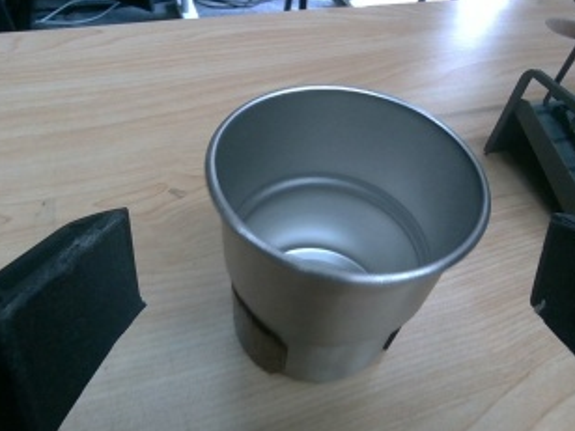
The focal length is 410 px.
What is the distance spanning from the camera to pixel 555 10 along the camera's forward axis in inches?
16.75

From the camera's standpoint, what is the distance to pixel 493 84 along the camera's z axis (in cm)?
31.1

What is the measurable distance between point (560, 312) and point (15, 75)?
0.33 meters

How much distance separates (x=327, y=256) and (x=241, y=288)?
77 mm

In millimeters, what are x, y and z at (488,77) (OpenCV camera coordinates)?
(161, -111, 319)

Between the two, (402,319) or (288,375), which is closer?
(402,319)

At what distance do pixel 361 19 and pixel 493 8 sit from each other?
6.22 inches

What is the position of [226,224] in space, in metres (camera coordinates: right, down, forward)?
(-0.015, 0.002, 0.100)

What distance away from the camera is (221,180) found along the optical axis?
0.12m

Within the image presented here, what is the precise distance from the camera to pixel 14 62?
0.942 feet

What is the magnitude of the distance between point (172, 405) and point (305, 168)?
10.0 cm

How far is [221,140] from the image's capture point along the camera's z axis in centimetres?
11.6

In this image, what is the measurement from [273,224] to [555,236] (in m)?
0.12

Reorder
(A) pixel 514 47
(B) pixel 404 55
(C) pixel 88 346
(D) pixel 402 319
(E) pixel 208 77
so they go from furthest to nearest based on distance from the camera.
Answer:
1. (A) pixel 514 47
2. (B) pixel 404 55
3. (E) pixel 208 77
4. (D) pixel 402 319
5. (C) pixel 88 346

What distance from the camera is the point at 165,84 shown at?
0.919 ft

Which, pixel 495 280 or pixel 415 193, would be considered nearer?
pixel 415 193

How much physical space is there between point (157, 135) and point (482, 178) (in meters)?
0.19

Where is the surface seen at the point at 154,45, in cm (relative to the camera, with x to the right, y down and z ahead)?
(-10.3, -13.2, 31.5)

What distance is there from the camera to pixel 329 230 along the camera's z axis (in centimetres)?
18.4

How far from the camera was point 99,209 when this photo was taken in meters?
0.20

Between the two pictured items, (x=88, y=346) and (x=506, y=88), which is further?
(x=506, y=88)

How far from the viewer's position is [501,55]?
13.64 inches

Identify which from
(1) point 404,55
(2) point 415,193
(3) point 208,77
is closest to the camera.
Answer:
(2) point 415,193
